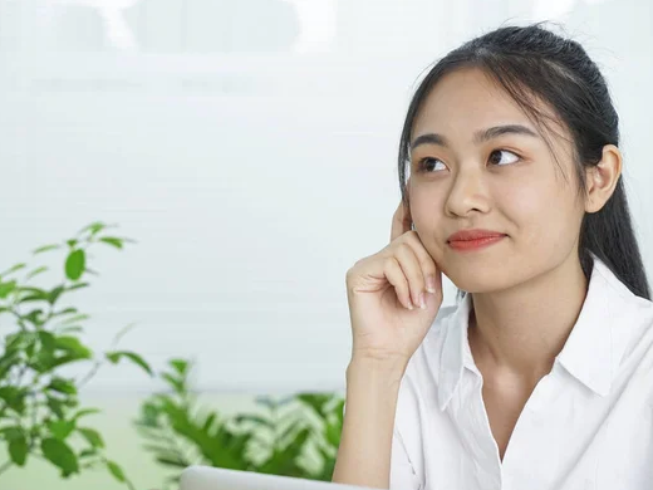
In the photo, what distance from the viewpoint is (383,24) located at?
3432 mm

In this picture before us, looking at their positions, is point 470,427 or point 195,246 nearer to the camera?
point 470,427

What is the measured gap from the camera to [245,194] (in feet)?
11.3

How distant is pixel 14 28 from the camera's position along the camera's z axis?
346 centimetres

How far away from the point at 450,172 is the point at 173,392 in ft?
7.28

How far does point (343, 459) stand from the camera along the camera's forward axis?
5.07 feet

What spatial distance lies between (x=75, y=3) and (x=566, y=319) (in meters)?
2.45

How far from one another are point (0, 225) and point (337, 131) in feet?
3.98

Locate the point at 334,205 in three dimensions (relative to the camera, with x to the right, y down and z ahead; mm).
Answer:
(28, -137, 3477)

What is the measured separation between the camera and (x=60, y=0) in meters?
3.46

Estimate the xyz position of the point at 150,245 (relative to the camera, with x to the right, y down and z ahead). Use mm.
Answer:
(-613, 2, 3476)

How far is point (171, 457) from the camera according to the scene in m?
3.14

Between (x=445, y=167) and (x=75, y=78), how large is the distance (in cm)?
226

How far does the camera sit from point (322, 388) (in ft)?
11.5

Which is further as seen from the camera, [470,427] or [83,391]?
[83,391]

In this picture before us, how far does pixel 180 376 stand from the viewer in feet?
10.9

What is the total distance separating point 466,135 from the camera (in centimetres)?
147

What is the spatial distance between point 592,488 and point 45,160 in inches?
99.5

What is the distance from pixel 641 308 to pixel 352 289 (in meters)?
0.46

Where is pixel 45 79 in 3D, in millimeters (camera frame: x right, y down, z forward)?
(-970, -571, 3461)
